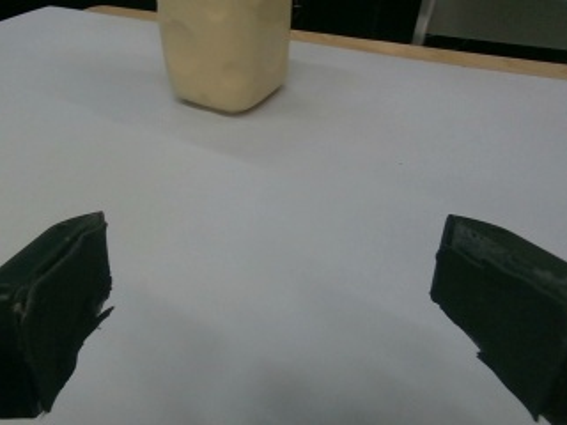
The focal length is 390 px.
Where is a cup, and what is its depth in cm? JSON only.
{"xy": [225, 52], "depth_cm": 26.7}
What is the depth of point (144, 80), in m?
0.367
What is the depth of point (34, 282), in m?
0.063
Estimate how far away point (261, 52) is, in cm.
28.0
